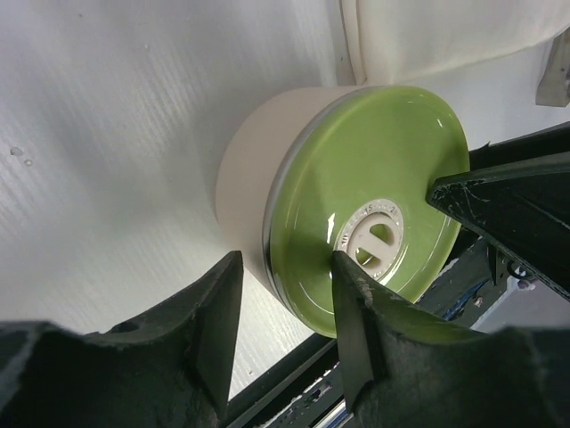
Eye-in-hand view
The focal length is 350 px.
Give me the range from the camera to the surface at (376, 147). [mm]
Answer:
139 mm
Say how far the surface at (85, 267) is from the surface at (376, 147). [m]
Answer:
0.139 m
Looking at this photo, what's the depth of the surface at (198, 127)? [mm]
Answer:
167 mm
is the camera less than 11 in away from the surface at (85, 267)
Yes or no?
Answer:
Yes
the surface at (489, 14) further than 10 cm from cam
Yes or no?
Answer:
Yes
